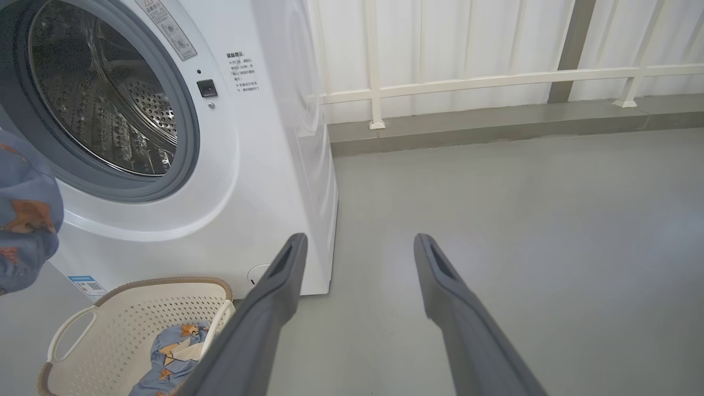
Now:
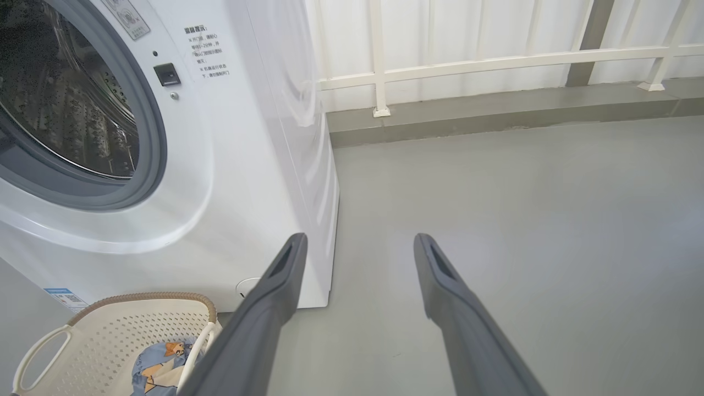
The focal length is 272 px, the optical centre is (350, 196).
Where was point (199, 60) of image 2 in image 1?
[236, 78]
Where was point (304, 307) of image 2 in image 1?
[308, 294]
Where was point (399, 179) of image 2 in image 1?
[393, 185]
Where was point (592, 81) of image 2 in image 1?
[571, 98]
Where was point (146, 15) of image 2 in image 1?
[195, 42]
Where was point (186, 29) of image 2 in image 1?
[227, 54]
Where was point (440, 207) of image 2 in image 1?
[430, 210]
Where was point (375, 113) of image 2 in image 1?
[371, 126]
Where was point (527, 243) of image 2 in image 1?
[507, 241]
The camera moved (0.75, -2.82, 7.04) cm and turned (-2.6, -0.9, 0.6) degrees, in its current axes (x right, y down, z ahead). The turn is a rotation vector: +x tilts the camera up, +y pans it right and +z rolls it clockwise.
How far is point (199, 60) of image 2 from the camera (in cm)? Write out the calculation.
In image 1: (236, 78)
Lens distortion: small
Without the rotation = (236, 78) rotated by (2.6, 0.9, -0.6) degrees = (237, 65)
Parallax in x = 237 − 199 = 38 px
Pixels from centre = 237 − 350 = -113 px
Depth = (focal length × move right − pixels from centre × move ahead) / parallax = (272 × 0.75 − (-113) × 7.04) / 38 = (204 − (-795.52)) / 38 = 999.52 / 38 = 26.3 cm
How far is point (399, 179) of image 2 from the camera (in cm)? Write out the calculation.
In image 1: (393, 185)
Lens distortion: small
Without the rotation = (393, 185) rotated by (2.6, 0.9, -0.6) degrees = (397, 172)
Parallax in y = 172 − 179 = -7 px, too small to triangulate
Estimated depth ≈ 85.7 cm
